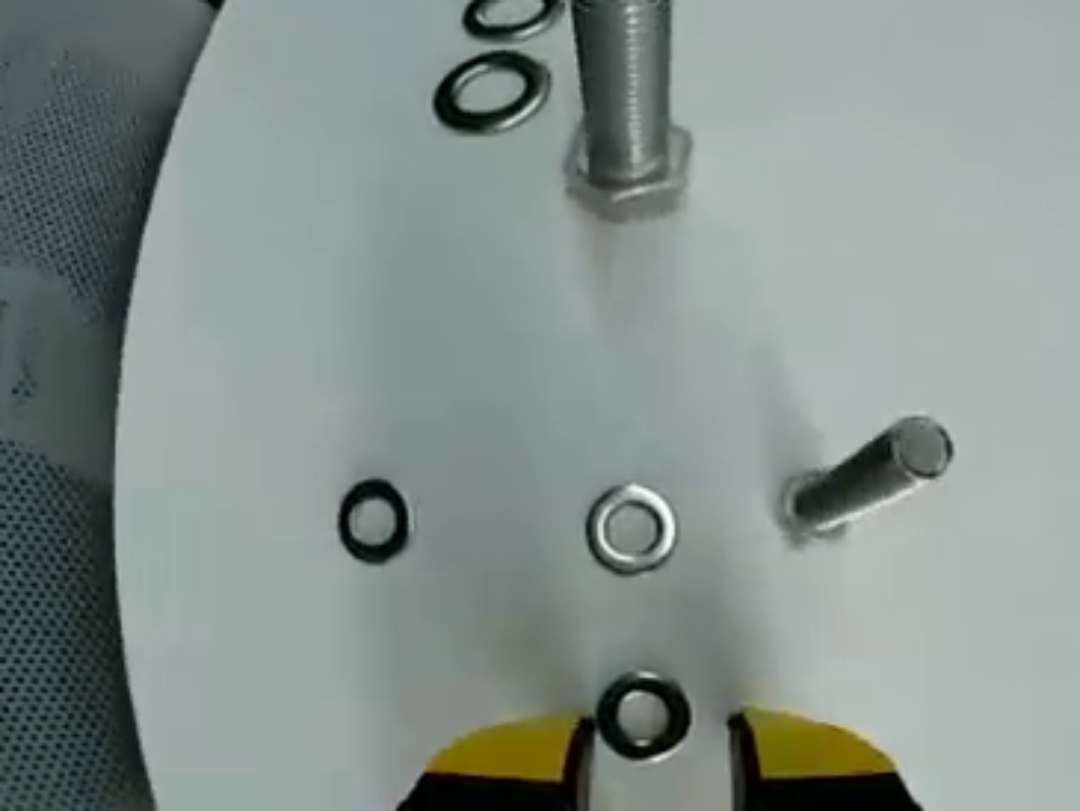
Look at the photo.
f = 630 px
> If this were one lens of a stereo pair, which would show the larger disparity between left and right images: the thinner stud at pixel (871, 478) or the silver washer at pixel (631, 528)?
the thinner stud
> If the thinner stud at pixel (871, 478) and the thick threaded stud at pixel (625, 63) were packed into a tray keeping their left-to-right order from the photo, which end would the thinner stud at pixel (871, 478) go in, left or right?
right
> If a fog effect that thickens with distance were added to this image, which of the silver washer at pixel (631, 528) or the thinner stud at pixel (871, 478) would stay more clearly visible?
the thinner stud
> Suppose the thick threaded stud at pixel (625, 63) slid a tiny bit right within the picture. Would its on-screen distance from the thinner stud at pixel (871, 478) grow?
no
